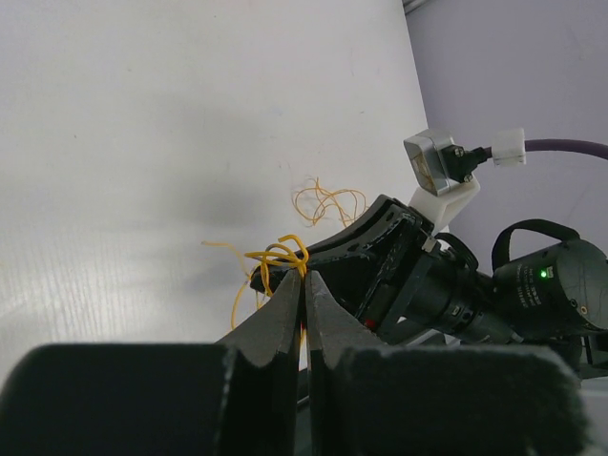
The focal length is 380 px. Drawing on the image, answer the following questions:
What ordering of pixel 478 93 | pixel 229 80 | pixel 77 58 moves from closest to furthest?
1. pixel 77 58
2. pixel 229 80
3. pixel 478 93

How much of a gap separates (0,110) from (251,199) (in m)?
0.215

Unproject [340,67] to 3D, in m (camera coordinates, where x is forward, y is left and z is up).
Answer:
(0.590, -0.057, 0.253)

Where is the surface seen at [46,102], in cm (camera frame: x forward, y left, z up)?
(26.8, 18.5, 9.0)

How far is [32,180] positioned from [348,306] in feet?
0.763

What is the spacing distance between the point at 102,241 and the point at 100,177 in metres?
0.050

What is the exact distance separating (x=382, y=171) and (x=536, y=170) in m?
0.368

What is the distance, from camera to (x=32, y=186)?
253 mm

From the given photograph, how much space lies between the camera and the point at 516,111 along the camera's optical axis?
77.3 cm

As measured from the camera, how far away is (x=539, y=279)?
0.228m

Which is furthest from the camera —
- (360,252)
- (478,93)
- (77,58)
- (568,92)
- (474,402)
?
(478,93)

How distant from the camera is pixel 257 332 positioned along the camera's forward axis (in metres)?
0.084

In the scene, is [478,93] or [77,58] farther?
[478,93]

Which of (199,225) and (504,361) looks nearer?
(504,361)

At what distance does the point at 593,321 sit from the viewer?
0.212 meters

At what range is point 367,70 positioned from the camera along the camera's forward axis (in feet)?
2.168

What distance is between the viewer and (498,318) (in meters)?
0.264

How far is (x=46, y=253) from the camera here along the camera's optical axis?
251mm

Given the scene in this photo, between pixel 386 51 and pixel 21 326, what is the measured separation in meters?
0.730

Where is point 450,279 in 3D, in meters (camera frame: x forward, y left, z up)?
(0.263, -0.104, -0.036)

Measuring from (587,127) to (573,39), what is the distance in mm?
170

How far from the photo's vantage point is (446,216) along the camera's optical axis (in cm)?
26.0

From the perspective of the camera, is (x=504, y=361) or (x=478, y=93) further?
(x=478, y=93)
